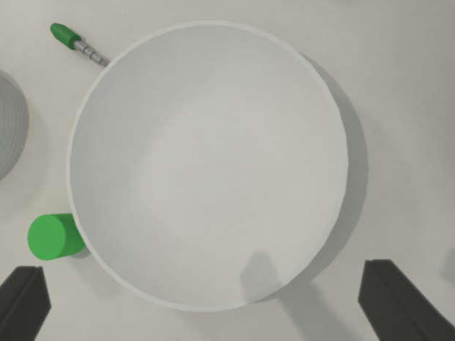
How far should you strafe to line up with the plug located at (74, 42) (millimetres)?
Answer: Around 93mm to the left.
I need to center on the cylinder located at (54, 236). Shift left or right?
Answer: I'd say left.
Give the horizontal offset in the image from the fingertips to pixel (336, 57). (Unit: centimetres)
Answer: Something like 8.3cm to the right.
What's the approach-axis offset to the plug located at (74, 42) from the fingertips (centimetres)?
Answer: 19.3cm from the fingertips.
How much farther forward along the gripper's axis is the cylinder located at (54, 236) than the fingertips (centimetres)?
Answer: About 11.3cm.
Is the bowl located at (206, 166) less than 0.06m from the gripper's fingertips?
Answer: No
